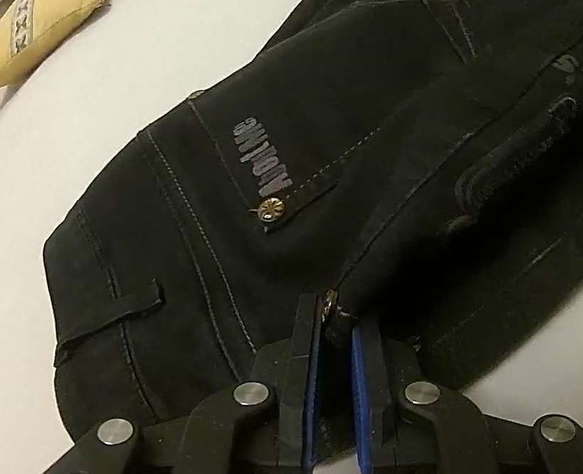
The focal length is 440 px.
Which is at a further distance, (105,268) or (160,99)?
(160,99)

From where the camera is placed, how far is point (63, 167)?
0.436 metres

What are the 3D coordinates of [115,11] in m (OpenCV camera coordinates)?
(-0.339, -0.408, 0.710)

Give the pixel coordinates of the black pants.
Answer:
(419,77)

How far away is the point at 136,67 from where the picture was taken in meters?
0.472

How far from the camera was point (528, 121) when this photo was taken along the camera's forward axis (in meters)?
0.126

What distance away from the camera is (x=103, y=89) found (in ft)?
1.619

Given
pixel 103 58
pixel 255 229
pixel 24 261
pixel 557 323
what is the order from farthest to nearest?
pixel 103 58 > pixel 24 261 > pixel 255 229 > pixel 557 323

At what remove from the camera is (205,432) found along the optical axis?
75 millimetres

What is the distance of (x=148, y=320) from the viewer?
17.8 cm

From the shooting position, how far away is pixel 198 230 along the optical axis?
0.613 ft

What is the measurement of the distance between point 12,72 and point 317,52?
3.191 feet

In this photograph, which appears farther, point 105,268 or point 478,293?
point 105,268

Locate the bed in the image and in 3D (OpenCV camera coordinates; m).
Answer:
(204, 6), at (-0.108, -0.267, 0.469)

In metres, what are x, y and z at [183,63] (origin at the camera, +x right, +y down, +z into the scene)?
(-0.108, -0.166, 0.403)

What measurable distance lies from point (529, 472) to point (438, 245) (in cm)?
7.5

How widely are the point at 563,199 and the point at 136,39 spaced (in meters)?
0.565

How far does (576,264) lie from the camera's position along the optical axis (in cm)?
12.6

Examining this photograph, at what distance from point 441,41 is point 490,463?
0.571ft
